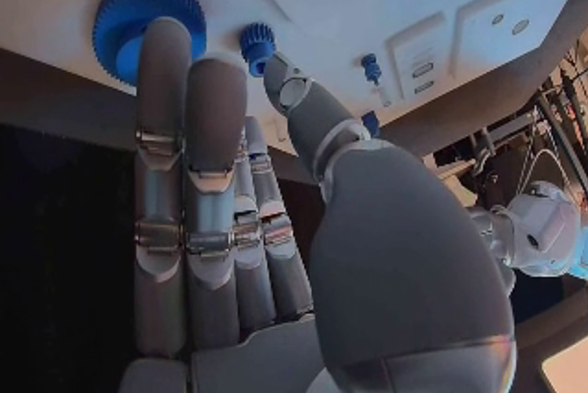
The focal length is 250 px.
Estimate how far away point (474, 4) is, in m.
0.162
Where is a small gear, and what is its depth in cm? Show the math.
Position in the image: (258, 43)
Edges: (241, 53), (276, 46)
Size in the image = sqrt((276 - 241)**2 + (53 - 46)**2) = 36 px
Actual size ~ 2.1 cm
Depth = focal length * actual size / size in the image = 250 * 2.1 / 36 = 14.6 cm
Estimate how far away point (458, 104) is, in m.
0.374
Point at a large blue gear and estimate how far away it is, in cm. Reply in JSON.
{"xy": [139, 19], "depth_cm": 8.6}
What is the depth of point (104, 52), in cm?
8.9
